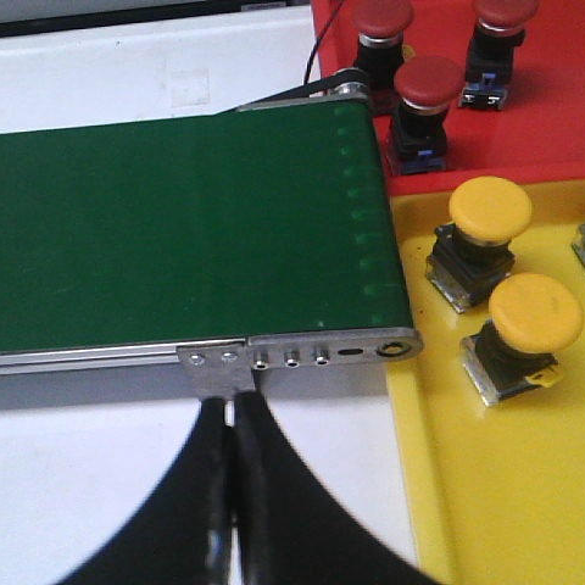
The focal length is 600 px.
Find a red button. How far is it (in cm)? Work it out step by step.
Position in the image: (379, 18)
Edges: (352, 19), (412, 19)
Span in pixels = 412 - 352 = 60 px
Physical span ≈ 3.6 cm
Distance = focal length * physical span / span in pixels = 600 * 3.6 / 60 = 36.0 cm
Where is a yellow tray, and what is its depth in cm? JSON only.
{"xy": [514, 482], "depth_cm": 30.0}
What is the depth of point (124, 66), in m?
0.500
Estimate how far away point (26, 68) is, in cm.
51.4
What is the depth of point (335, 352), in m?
0.284
